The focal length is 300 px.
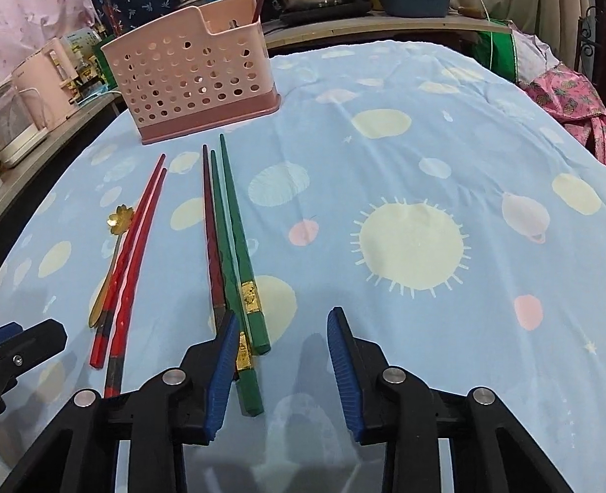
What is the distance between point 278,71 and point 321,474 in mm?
505

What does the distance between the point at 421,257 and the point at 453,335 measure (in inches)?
1.83

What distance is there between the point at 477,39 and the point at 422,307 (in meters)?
0.93

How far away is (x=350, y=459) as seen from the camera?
96 millimetres

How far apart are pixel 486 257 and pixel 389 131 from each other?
14.1cm

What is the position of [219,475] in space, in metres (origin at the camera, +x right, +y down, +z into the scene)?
(-0.033, 0.096, 0.098)

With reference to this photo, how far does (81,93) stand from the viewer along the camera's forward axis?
761 millimetres

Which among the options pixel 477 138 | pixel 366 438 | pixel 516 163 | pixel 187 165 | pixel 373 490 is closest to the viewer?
pixel 366 438

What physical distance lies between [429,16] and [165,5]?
3.486 ft

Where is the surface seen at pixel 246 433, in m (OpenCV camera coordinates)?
(-0.023, 0.079, 0.110)

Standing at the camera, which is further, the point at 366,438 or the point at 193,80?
the point at 193,80

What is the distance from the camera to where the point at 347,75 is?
365 millimetres

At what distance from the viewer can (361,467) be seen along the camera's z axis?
0.09 m

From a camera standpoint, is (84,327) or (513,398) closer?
(513,398)

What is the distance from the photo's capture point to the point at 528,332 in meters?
0.11

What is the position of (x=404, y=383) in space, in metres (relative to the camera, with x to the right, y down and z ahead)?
(0.028, 0.037, 0.074)

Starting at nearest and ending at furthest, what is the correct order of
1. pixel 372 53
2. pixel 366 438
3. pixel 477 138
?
pixel 366 438 → pixel 477 138 → pixel 372 53

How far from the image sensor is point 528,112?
0.24 metres

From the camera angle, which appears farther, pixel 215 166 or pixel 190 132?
pixel 190 132

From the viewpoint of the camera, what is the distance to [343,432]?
0.343 ft

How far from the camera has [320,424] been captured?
10.9cm

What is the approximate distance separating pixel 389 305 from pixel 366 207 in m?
0.07

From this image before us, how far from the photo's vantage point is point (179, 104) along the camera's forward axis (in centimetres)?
30.3
